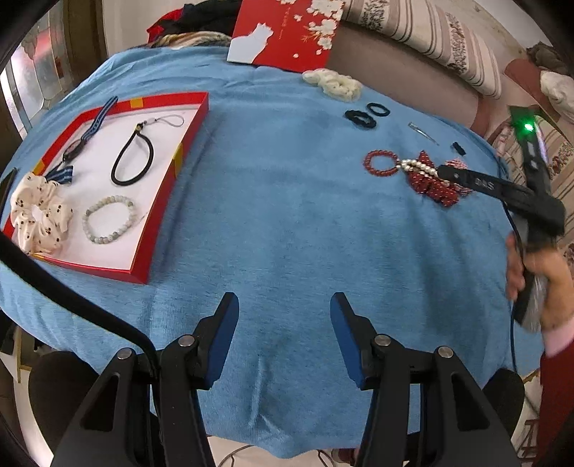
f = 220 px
Can you tell me which is farther away, the spot at 438,327 or the spot at 196,374? The spot at 438,327, I'd say.
Seen from the camera, which is farther off, the spot at 344,403 or the red tray seen at 154,230? Looks like the red tray seen at 154,230.
Answer this for the image: the spot at 253,409 closer to the camera than the spot at 414,357? Yes or no? no
Give me the depth of the spot at 258,216. Answer in mm. Estimated at 200 mm.
I need the actual distance from the spot at 196,374 to the spot at 258,216, not the on-screen one. Answer in mm. Around 154 mm.
Between the spot at 414,357 and the red tray seen at 154,230, what's the distance? Answer in mm. ~194 mm
